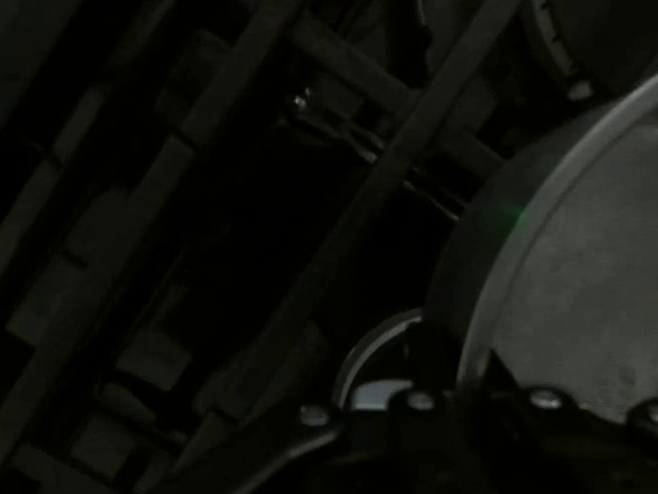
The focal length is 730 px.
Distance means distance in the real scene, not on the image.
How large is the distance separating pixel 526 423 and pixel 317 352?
15.0 centimetres

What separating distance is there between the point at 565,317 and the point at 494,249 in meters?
0.07

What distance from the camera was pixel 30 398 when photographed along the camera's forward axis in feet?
0.68

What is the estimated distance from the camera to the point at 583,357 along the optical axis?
0.682 ft

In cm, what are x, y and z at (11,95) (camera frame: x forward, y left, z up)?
(19.9, 8.6, 4.1)

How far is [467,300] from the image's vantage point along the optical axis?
0.15 meters

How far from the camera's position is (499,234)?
147 mm

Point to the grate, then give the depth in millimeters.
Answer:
(464, 57), 211 millimeters

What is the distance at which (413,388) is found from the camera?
0.429 ft

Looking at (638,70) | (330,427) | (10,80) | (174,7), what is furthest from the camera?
(638,70)

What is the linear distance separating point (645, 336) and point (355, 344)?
0.10 metres

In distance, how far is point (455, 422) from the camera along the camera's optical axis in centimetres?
12.0

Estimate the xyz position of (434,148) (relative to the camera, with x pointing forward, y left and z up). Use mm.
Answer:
(217, -31, 29)

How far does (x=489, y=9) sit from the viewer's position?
0.689ft

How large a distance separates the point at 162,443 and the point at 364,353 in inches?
3.28

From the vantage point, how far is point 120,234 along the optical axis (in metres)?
0.20

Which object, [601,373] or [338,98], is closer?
[601,373]

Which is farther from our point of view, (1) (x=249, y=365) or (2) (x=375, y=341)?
(2) (x=375, y=341)
